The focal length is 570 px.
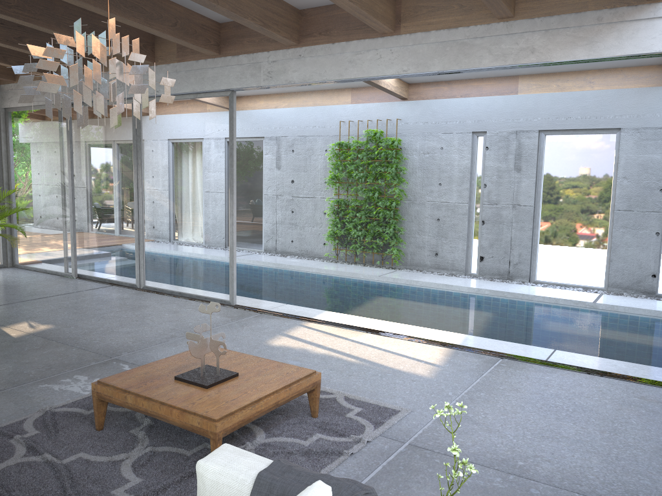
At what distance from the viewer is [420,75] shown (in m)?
5.79

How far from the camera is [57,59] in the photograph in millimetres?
7683

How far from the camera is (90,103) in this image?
2.74m

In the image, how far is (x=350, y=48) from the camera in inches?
236

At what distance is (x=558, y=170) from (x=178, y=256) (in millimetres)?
5999

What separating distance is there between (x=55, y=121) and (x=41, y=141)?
1.67 ft

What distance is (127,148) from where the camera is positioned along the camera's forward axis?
27.3 feet

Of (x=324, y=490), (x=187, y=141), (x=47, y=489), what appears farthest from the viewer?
(x=187, y=141)

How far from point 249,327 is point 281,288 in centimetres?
255

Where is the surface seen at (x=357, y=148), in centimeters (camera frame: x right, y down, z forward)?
(50, -186, 1076)

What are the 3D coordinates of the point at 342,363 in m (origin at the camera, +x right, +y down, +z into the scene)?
(0.10, 1.06, 5.26)

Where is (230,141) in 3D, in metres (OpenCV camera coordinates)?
(-1.27, -1.34, 7.22)

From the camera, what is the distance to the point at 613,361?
5.49m

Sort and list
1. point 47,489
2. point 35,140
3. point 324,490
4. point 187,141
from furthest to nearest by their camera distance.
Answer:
point 35,140
point 187,141
point 47,489
point 324,490

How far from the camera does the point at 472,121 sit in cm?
971

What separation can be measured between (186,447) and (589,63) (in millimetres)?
7822

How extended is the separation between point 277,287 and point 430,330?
128 inches

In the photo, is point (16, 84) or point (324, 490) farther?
point (16, 84)

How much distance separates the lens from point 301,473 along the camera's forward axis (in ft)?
7.41

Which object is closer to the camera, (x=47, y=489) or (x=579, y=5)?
(x=47, y=489)

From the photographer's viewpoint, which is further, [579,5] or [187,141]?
[187,141]

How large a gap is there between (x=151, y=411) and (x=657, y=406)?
3.71 meters

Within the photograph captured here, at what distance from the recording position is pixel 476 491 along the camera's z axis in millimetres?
3151
